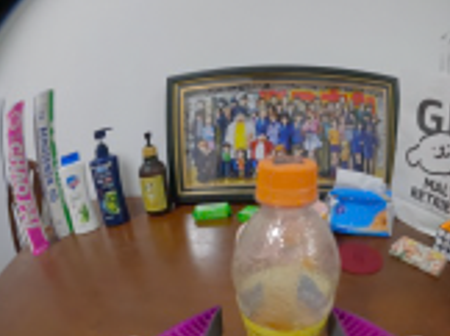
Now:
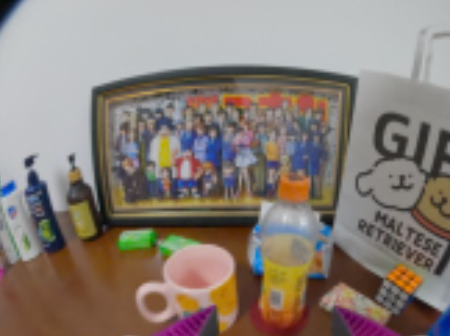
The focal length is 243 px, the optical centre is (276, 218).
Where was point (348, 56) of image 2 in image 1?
[387, 61]
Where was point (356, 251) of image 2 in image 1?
[410, 216]
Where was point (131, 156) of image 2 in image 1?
[207, 139]
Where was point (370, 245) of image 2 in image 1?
[422, 209]
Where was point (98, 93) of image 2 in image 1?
[173, 82]
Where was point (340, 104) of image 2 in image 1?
[385, 100]
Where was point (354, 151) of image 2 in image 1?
[403, 131]
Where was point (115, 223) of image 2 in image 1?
[185, 201]
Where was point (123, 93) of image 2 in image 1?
[198, 83]
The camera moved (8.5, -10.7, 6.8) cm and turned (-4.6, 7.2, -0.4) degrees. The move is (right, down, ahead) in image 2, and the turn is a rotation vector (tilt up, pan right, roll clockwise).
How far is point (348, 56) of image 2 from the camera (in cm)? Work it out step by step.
In image 1: (387, 61)
Lens distortion: too large to triangulate
Depth ≈ 45.8 cm
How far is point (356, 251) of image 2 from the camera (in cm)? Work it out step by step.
In image 1: (410, 216)
Lens distortion: too large to triangulate
Depth ≈ 46.2 cm
